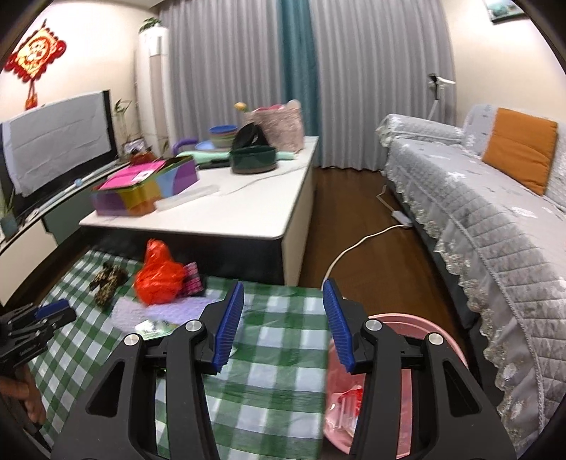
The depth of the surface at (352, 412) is 0.34 metres.
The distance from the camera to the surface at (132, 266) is 0.40 metres.
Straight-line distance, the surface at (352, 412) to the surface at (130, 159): 0.87 metres.
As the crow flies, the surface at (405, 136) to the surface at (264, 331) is 1.55 metres.
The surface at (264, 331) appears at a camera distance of 0.28 metres.
